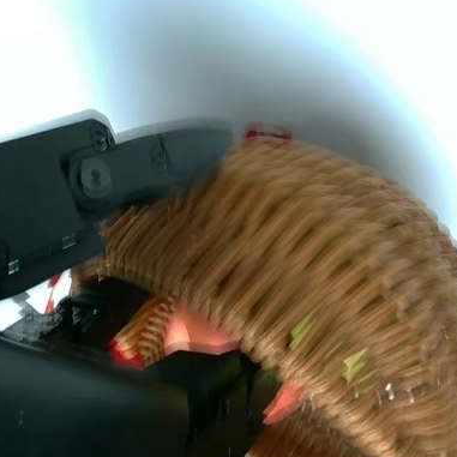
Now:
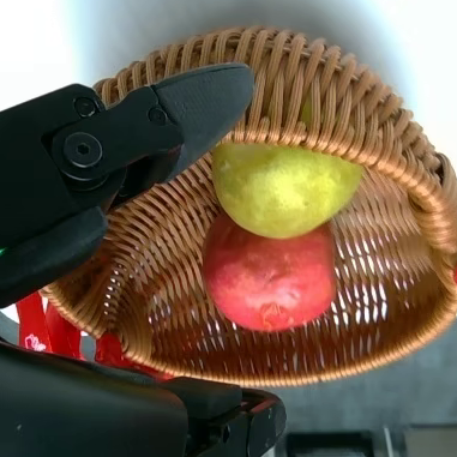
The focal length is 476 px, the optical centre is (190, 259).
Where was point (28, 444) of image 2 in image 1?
on the gripper
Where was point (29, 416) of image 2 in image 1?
on the gripper
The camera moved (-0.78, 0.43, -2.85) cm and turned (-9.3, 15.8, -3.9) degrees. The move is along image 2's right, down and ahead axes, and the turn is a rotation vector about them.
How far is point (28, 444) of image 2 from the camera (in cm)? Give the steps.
Match in image 1: it moves with the camera, so can't triangulate
Depth by eye ≈ 6.0 cm
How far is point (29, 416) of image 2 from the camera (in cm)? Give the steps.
Match in image 1: it moves with the camera, so can't triangulate
Depth by eye ≈ 6.1 cm
